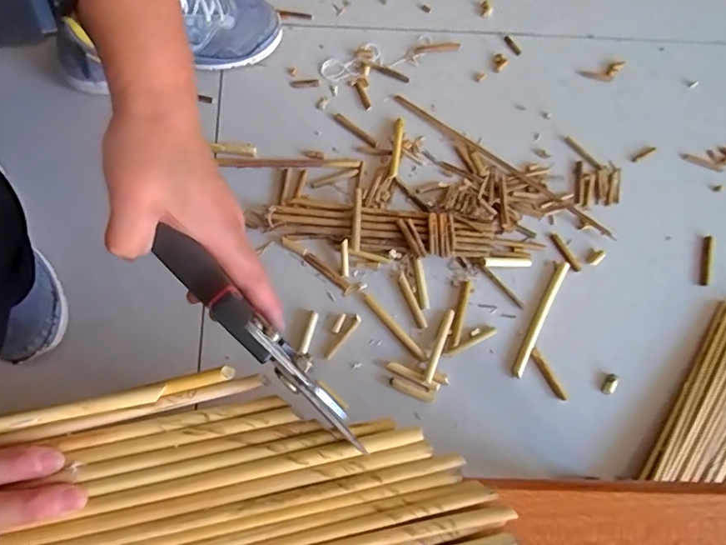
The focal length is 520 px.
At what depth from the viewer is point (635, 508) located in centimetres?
31.0

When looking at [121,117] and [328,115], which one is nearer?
[121,117]

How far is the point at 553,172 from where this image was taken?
2.078 ft

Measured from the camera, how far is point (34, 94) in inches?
22.85

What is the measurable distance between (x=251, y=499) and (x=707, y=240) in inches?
23.69

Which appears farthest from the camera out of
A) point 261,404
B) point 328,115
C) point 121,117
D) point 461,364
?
point 328,115

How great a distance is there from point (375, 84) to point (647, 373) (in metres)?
0.452

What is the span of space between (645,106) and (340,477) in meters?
0.626

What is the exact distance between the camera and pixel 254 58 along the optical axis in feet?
2.048

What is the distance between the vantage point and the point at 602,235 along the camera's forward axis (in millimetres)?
613

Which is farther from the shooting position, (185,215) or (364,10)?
(364,10)

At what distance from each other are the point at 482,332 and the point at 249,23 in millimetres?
439

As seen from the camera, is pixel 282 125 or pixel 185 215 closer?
pixel 185 215

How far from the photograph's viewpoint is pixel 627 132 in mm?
657

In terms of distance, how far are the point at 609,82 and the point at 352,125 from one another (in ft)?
1.105

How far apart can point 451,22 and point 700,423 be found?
0.547m

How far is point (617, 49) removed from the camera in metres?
0.694

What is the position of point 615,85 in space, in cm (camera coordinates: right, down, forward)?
(32.1, -23.8, 68.1)

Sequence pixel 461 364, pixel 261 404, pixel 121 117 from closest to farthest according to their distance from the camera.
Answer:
pixel 121 117, pixel 261 404, pixel 461 364

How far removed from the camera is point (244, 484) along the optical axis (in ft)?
0.925

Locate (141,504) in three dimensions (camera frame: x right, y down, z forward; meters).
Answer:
(-0.119, 0.125, 0.274)

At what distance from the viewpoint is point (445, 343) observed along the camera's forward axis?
56.5 cm

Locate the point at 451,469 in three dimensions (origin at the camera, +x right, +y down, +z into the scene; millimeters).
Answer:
(49, 110, 295)
